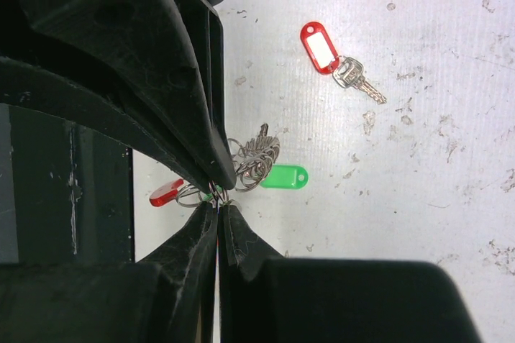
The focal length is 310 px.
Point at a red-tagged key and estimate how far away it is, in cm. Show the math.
Location: (313, 34)
Edges: (307, 23), (332, 72)
Size in the image = sqrt((332 - 307)**2 + (72 - 23)**2) = 55 px
Physical size ~ 5.0 cm
Depth = focal length * physical size / size in the image = 310 * 5.0 / 55 = 28.2 cm
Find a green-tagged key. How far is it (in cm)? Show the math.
Location: (288, 176)
Edges: (267, 176), (308, 176)
Size in the image = 308 - 267 = 41 px
Physical size ~ 3.9 cm
Depth = focal length * physical size / size in the image = 310 * 3.9 / 41 = 29.5 cm
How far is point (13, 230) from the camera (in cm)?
34.7
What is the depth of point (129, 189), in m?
0.324
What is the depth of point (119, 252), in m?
0.332
